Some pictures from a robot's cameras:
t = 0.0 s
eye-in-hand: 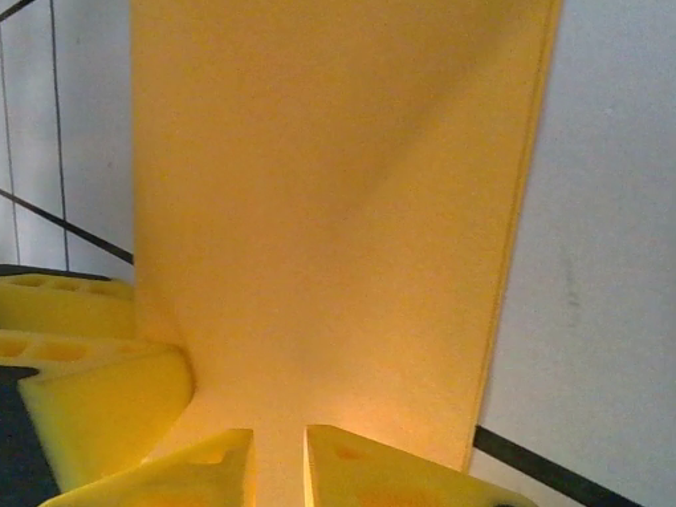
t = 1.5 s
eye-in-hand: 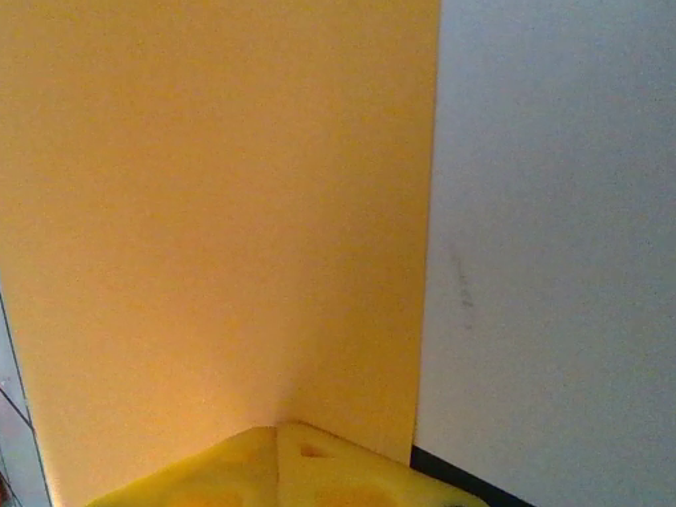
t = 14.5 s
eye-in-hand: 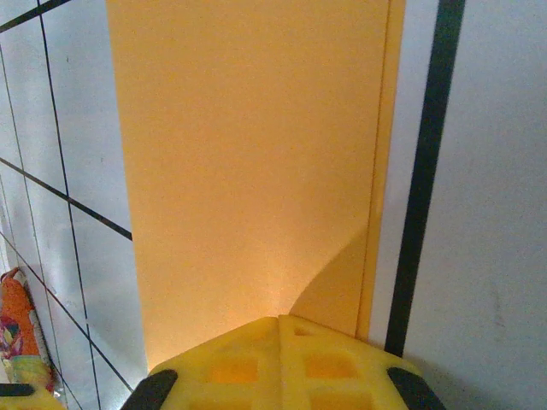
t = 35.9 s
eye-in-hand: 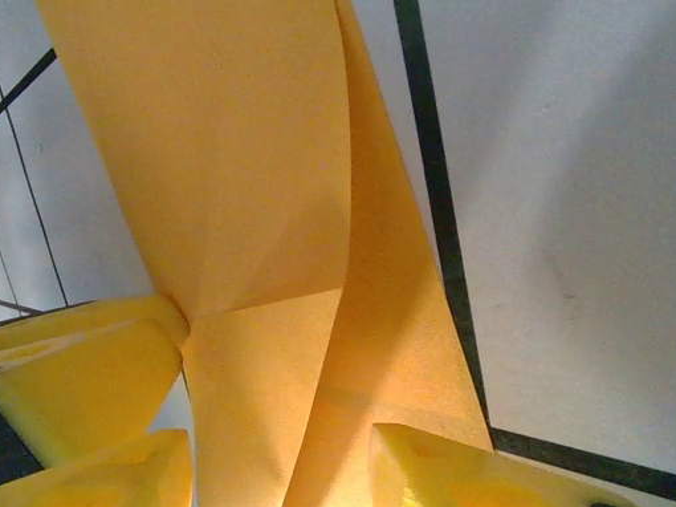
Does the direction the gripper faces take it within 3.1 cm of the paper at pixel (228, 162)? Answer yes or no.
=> No
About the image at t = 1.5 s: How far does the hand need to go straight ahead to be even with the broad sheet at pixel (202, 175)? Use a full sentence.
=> The along-axis distance from the fingertips to the broad sheet at pixel (202, 175) works out to 1.7 cm.
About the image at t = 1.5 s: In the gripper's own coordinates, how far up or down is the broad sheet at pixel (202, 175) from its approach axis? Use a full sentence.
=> To bring the jaws onto the broad sheet at pixel (202, 175) vertically in the wrist view, the gripper should travel 4.6 cm up.
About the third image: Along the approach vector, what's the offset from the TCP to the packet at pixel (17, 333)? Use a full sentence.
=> The approach-axis offset between the TCP and the packet at pixel (17, 333) is 16.0 cm.
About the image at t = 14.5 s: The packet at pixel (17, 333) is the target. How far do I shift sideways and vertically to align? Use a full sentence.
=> The lateral and vertical move bringing the gripper in line with the packet at pixel (17, 333) is 24.3 cm left and 17.3 cm down.
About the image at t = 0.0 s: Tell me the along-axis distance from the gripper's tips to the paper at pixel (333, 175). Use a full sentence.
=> Counting only the direction the gripper points, the paper at pixel (333, 175) is ahead of the jaw tips by 2.8 cm.
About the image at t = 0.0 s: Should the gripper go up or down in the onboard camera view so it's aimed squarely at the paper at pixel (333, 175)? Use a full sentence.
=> In the camera picture, the vertical way to aim at the paper at pixel (333, 175) is up.
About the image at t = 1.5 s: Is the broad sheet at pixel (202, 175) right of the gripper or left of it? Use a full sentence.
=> For alignment with the broad sheet at pixel (202, 175), the direction of travel is left.
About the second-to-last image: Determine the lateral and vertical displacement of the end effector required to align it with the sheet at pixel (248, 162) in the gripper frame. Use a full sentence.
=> Getting the TCP in line with the sheet at pixel (248, 162) takes 0.8 cm left and 4.7 cm up.
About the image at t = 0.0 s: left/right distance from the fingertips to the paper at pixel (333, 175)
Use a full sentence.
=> Measured left/right from the fingertips, the paper at pixel (333, 175) sits 1.1 cm right.
